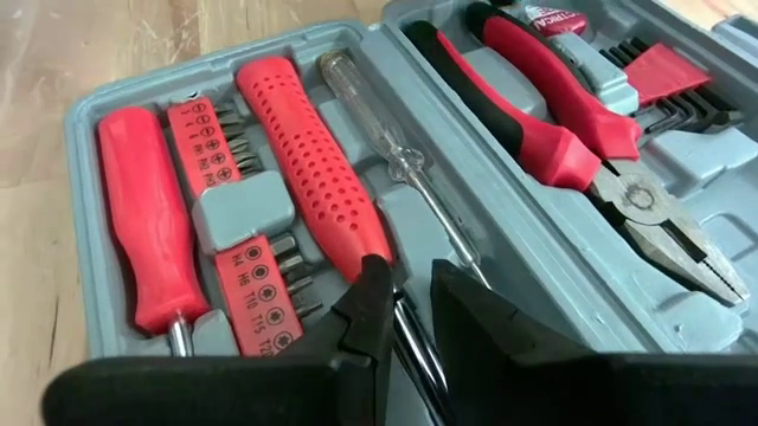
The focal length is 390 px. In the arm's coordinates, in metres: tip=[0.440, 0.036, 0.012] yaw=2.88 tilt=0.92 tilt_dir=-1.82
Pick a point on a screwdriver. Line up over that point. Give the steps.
Screwdriver: pixel (148, 213)
Going straight down, the gripper lands at: (415, 279)
Error right in the image ≈ -0.080 m
Error up in the image ≈ 0.018 m
Image right, in the arm's axes = (cos(yaw), sin(yaw)) = (cos(2.88), sin(2.88)) = (-0.966, 0.259)
Image up, in the arm's axes = (-sin(yaw), cos(yaw)) = (-0.259, -0.966)
Move = error right × image right + error up × image up = -0.080 × (-0.966, 0.259) + 0.018 × (-0.259, -0.966) = (0.073, -0.038) m
Target = tip + move = (0.440, 0.036) + (0.073, -0.038) = (0.513, -0.002) m
Distance to move = √(0.073² + (-0.038)²) = 0.082 m
Lined up before moving (within 0.02 m)? 0.082 ≥ 0.02, so no
